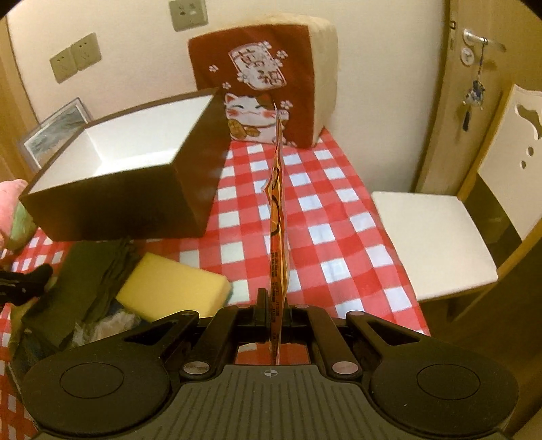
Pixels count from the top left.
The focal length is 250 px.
- Out of the box at (112,158) and the surface at (405,166), which one is the farther away?
- The surface at (405,166).
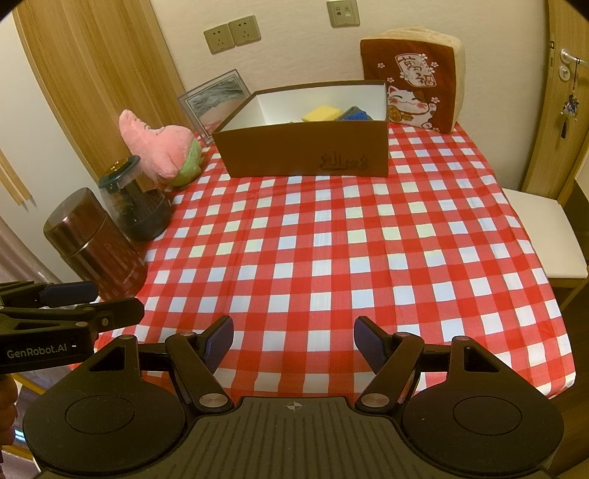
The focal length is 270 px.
- Out of the brown cardboard box at (305,153) and the yellow sponge at (321,112), which one is the farther away?
- The yellow sponge.
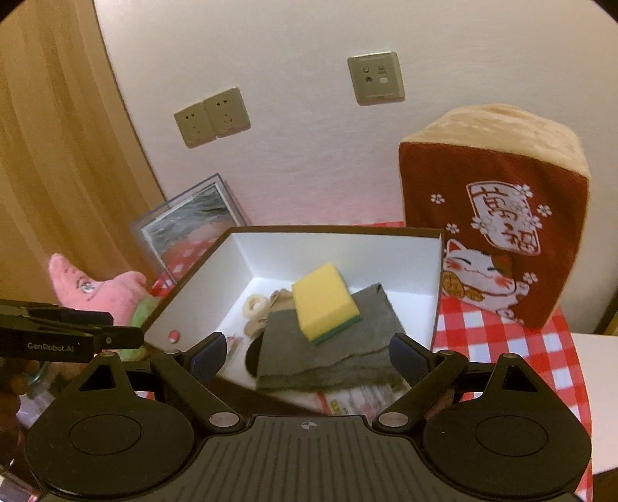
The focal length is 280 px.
- Out of the red lucky-cat cushion at (498,228) and the grey cloth at (328,344), which one is the farther away?
- The grey cloth.
